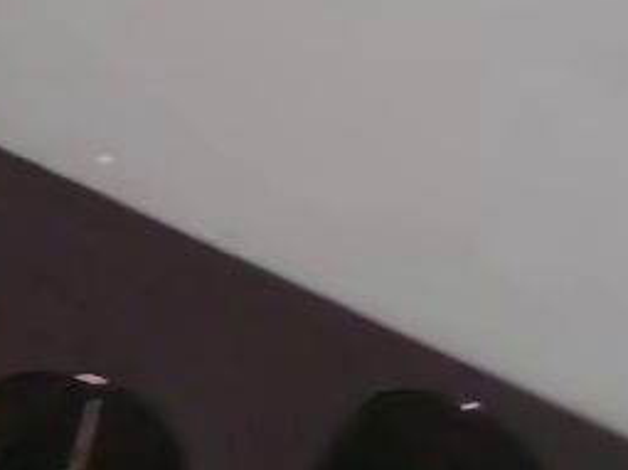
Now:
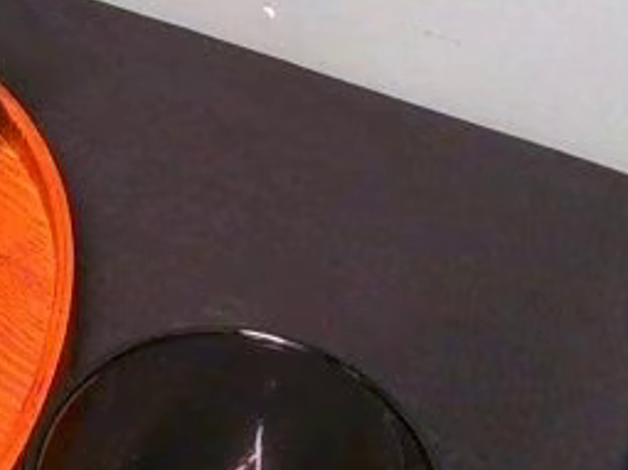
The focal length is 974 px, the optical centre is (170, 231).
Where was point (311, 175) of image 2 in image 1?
[126, 283]
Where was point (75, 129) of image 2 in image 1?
out of view
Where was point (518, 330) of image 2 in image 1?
[254, 398]
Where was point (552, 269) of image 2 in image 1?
[284, 361]
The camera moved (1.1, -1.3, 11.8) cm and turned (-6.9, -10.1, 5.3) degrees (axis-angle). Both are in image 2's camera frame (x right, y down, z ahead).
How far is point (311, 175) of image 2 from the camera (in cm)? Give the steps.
In image 1: (126, 283)
Lens distortion: small
Without the rotation = (126, 283) rotated by (6.9, 10.1, -5.3) degrees = (298, 161)
Disparity in y = 161 - 175 = -14 px
Pixels from centre = 161 - 231 = -70 px
Depth = (focal length * move down - pixels from centre * move ahead) / disparity = (974 * (-1.3) - (-70) * 11.8) / (-14) = (-1266.2 - (-826)) / (-14) = -440.2 / (-14) = 31.4 cm
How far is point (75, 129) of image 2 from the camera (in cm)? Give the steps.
In image 1: out of view, so can't triangulate
Estimated depth ≈ 33.0 cm
